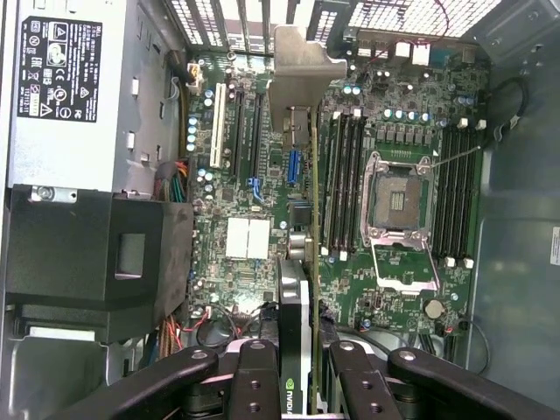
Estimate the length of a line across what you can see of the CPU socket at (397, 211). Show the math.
True size ≈ 13.7 cm
Edge pixels: (395, 162), (401, 291)
Apparent size = √((401 - 395)² + (291 - 162)²) = 129 px
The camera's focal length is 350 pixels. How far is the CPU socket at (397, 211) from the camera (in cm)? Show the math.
Distance = focal length × true size / apparent size = 350 × 13.7 / 129 = 37.2 cm
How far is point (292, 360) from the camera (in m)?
0.129
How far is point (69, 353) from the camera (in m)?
0.299
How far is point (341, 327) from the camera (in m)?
0.368
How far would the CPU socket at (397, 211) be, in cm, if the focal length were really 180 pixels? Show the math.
Distance = focal length × true size / apparent size = 180 × 13.7 / 129 = 19.1 cm
